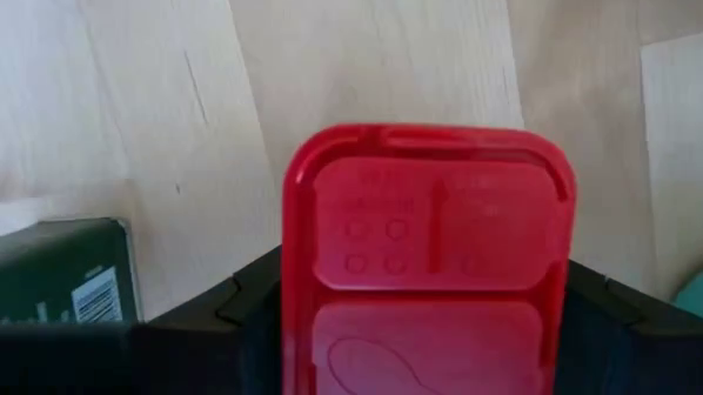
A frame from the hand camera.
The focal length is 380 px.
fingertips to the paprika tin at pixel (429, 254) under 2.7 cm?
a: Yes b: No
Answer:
b
